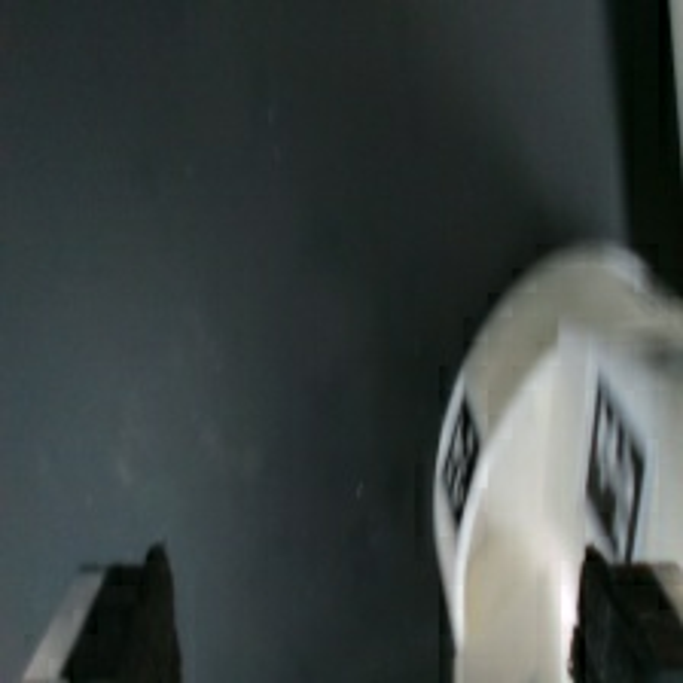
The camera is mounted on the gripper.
Say the depth of the surface at (193, 397). Answer in inches. Answer in a sentence.
It's 6.7 inches away.

Kindly provide the distance between the surface at (83, 477) and the surface at (193, 397). Answer in inches. Answer in a sentence.
They're about 1.7 inches apart.

what depth is the surface at (132, 525) at
Answer in inches. Answer in a sentence.
That's 7.1 inches.

Say which is nearer to the lens: the surface at (297, 224) or the surface at (593, 361). Tell me briefly.
Going with the surface at (593, 361).

Compute the norm of the vector from the surface at (181, 455) to the surface at (297, 224). Answer in inches. Tell me briefly.
Somewhere around 2.6 inches.

